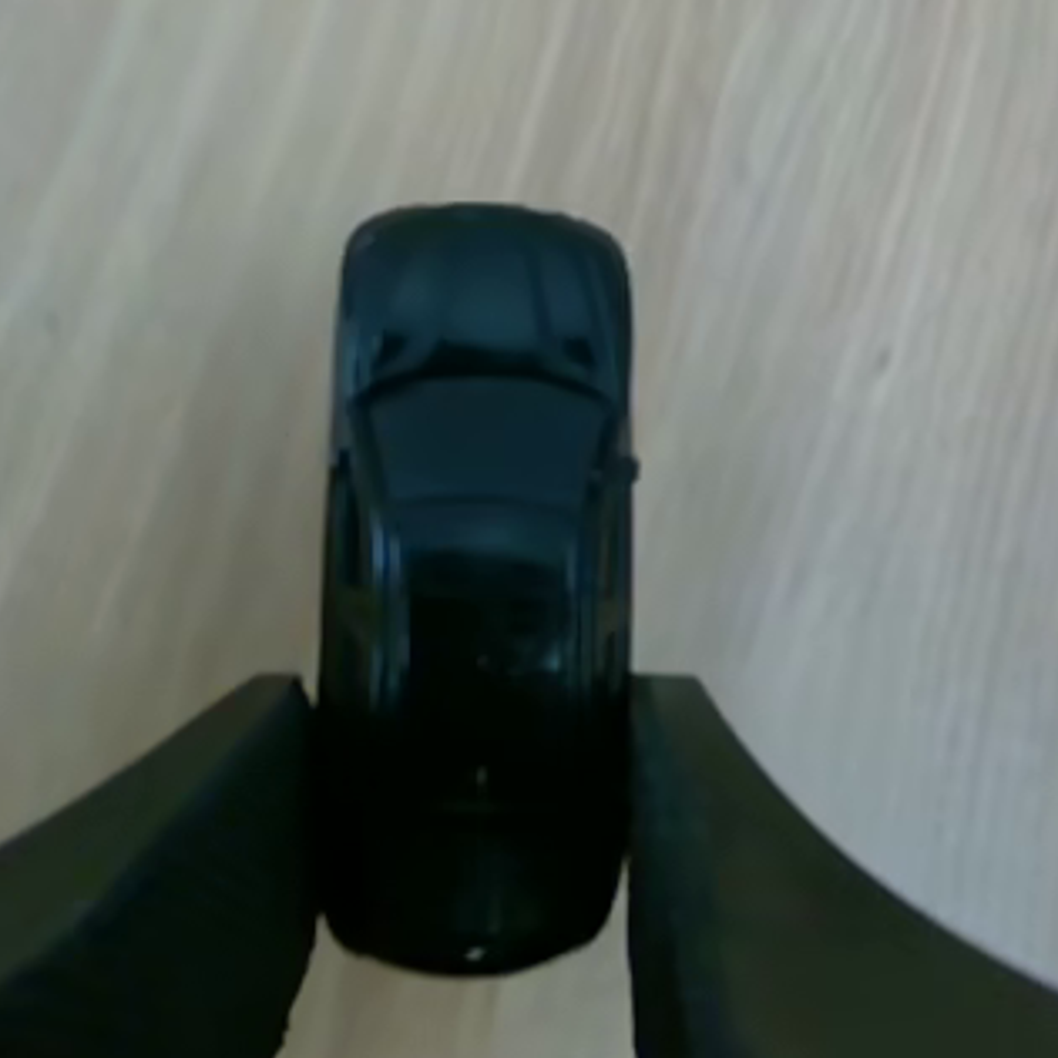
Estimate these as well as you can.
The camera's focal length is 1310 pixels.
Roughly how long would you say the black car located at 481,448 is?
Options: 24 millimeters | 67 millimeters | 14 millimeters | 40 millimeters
67 millimeters
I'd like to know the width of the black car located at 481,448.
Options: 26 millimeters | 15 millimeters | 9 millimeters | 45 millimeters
26 millimeters
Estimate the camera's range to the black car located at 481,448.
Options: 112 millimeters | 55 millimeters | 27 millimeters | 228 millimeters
112 millimeters
